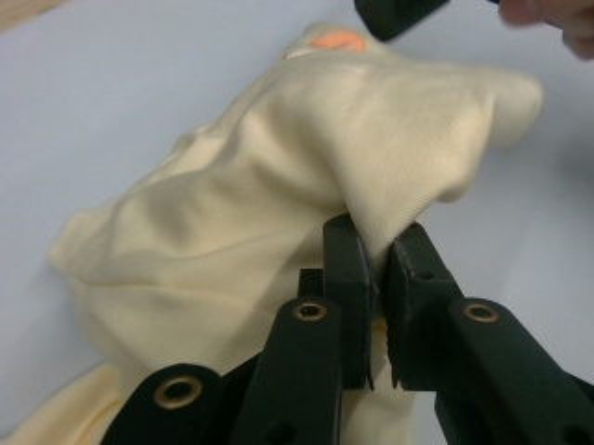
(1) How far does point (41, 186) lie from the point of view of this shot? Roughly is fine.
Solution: 9 in.
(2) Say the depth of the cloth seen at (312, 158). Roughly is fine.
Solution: 4 in.
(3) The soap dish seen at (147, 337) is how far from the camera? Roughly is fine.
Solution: Not in this picture.
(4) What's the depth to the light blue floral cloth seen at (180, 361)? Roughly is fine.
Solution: Not found.
